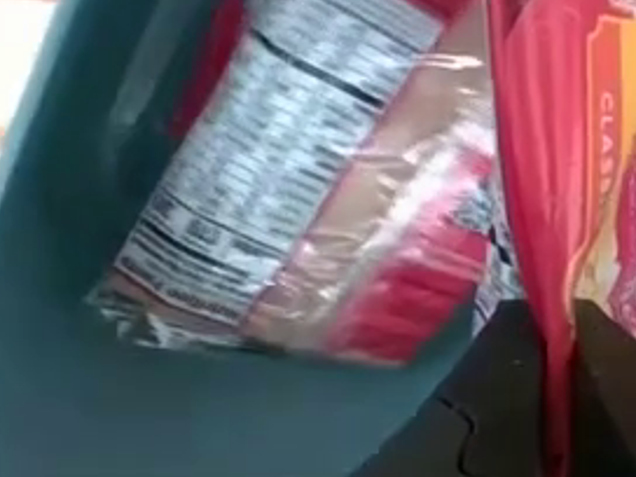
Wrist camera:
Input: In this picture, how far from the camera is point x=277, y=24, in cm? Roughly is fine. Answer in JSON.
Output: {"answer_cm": 17}
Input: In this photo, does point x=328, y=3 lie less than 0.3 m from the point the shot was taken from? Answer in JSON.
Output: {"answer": true}
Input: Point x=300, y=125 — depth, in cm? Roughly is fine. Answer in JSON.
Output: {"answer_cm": 18}
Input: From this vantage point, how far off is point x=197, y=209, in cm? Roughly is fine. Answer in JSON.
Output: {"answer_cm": 19}
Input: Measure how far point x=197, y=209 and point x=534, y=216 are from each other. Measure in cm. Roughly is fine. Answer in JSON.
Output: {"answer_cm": 12}
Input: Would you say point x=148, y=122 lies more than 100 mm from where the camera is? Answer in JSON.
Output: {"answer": true}
